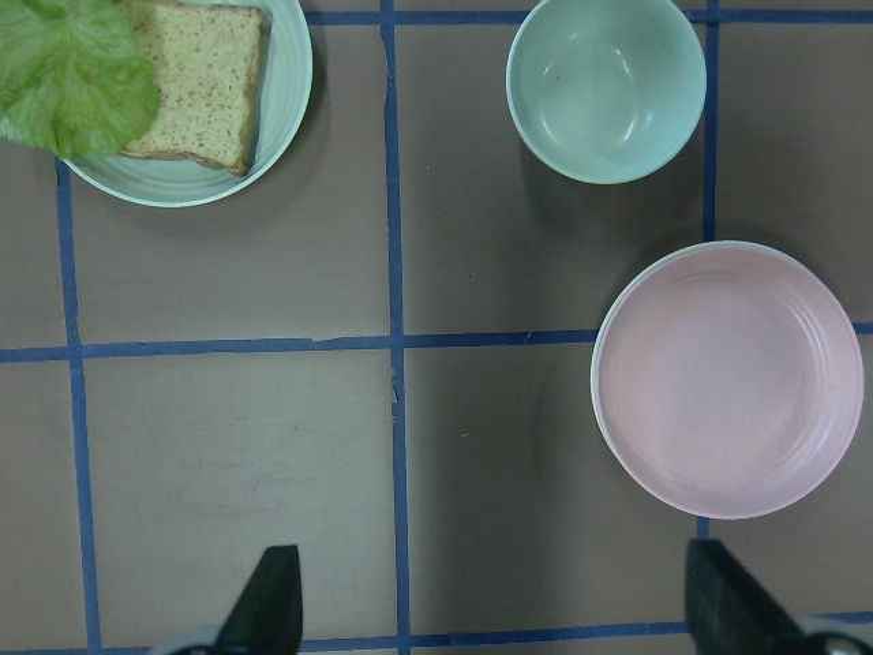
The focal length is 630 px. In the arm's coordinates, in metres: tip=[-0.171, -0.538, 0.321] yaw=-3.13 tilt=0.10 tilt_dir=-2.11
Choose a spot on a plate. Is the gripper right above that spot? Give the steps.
Plate: at (729, 369)
Spot straight below the gripper: (438, 391)
Gap right in the image: about 0.226 m
Gap up in the image: about 0.011 m
Image right, in the arm's axes = (cos(yaw), sin(yaw)) = (cos(-3.13), sin(-3.13)) = (-1.000, -0.012)
Image up, in the arm's axes = (-sin(yaw), cos(yaw)) = (0.012, -1.000)
Move = gap right * image right + gap up * image up = 0.226 * (-1.000, -0.012) + 0.011 * (0.012, -1.000) = (-0.226, -0.014) m
Goal = tip + move = (-0.171, -0.538) + (-0.226, -0.014) = (-0.397, -0.552) m
Distance to move = sqrt((-0.226)^2 + (-0.014)^2) = 0.226 m
Lined up (within 0.02 m)? 0.226 >= 0.02, so no
